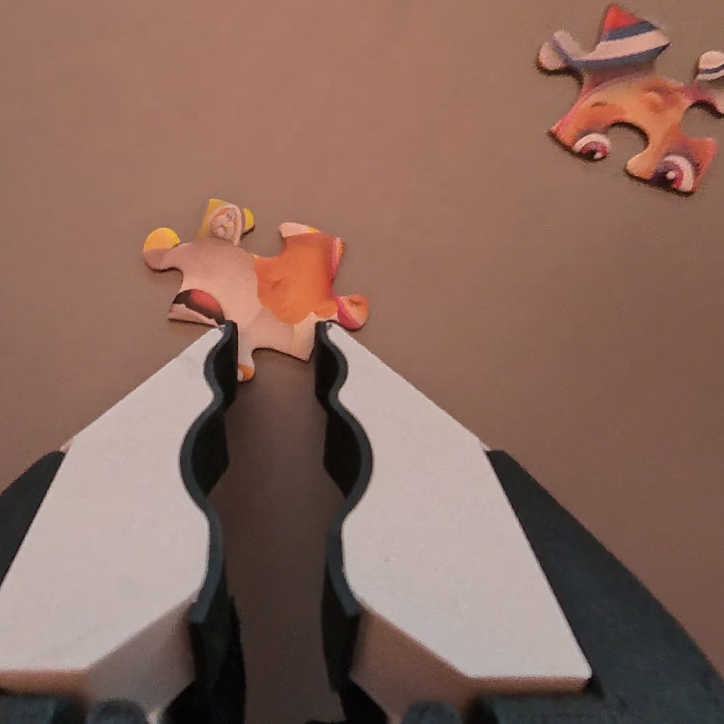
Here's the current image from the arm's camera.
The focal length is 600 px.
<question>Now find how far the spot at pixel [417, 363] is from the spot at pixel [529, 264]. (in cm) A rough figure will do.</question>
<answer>4</answer>
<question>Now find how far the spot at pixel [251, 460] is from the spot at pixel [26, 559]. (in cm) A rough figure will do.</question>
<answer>8</answer>
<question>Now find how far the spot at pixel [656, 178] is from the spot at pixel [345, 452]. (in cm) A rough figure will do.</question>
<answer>11</answer>
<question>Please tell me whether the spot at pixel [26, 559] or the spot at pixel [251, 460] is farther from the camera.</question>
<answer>spot at pixel [251, 460]</answer>
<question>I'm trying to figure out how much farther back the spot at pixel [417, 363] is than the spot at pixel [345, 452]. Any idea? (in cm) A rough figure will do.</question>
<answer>5</answer>
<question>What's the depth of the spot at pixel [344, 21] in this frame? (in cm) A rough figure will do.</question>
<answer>16</answer>
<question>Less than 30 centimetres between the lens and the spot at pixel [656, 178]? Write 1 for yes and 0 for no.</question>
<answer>1</answer>
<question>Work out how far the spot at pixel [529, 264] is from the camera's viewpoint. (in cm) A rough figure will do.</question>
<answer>16</answer>
